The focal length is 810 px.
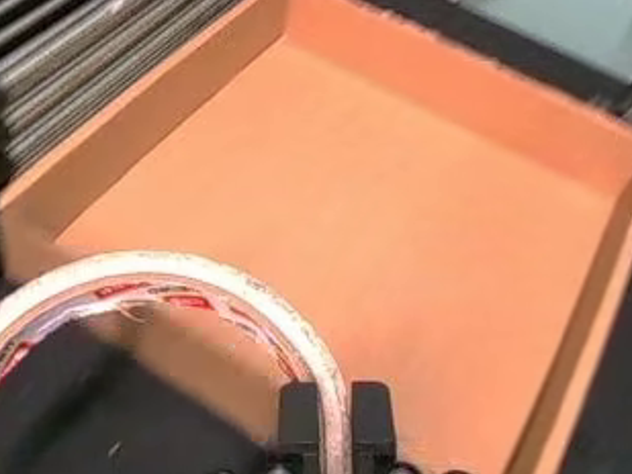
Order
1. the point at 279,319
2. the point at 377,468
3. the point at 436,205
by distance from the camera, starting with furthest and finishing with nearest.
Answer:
the point at 436,205 → the point at 279,319 → the point at 377,468

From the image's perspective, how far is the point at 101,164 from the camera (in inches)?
12.58

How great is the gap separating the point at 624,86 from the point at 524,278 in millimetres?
169

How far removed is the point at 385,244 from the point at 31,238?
5.65 inches

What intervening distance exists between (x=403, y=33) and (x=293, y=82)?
60mm

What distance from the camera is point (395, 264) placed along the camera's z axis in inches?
13.19

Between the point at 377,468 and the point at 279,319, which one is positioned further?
the point at 279,319

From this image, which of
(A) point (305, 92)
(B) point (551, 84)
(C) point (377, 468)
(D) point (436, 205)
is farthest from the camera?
(B) point (551, 84)

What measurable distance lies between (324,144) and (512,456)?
0.530 feet

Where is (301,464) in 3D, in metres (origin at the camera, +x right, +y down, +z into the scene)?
(-0.003, 0.044, 0.160)

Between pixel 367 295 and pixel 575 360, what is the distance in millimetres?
83

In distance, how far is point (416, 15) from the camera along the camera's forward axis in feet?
1.52

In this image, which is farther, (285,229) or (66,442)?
(285,229)

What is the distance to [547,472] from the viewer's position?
0.24m

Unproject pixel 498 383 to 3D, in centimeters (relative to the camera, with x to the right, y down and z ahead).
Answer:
(6.8, 5.4, 30.6)

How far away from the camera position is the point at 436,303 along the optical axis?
0.33m

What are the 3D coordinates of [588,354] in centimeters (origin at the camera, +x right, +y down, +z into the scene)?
(9.0, 3.8, 27.2)

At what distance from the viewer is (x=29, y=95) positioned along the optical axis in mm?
274

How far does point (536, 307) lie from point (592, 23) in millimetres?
201

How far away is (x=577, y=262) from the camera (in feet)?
1.16

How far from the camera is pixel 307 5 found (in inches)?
15.85

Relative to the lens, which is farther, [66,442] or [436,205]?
[436,205]

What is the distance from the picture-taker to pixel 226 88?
0.39 m
